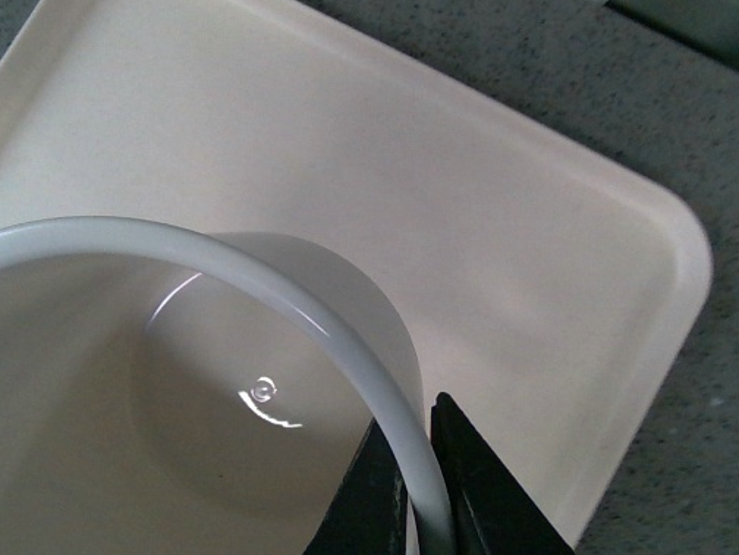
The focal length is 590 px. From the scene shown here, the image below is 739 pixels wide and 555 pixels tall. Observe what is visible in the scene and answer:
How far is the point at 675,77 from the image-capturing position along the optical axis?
24.7 centimetres

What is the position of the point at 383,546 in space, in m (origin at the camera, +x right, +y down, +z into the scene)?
(0.002, 0.030, 0.065)

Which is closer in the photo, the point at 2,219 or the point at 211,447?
the point at 211,447

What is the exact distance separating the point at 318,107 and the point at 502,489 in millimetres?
206

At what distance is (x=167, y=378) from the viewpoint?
162 millimetres

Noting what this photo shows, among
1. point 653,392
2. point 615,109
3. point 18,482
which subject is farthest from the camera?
point 615,109

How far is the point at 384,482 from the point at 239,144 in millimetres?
203

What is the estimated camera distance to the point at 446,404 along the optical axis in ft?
0.313

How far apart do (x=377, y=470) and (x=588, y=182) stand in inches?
7.67

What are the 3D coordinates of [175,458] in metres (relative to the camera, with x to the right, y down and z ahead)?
(-0.054, 0.050, 0.160)

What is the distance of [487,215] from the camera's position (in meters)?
0.241

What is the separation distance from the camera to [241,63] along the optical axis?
25.6 centimetres

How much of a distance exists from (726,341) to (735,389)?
0.019 meters

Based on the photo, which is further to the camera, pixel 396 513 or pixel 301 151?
pixel 301 151

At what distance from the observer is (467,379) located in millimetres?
233

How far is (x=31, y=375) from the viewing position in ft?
0.394

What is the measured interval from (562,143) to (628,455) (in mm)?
127

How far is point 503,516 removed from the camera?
0.069m

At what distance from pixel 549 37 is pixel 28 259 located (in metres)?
0.238

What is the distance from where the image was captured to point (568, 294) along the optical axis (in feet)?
0.771

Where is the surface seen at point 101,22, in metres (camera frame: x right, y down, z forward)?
(-0.121, -0.115, 0.263)

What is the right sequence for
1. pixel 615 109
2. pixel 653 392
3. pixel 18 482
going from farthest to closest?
pixel 615 109 > pixel 653 392 > pixel 18 482

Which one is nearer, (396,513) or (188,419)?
(396,513)
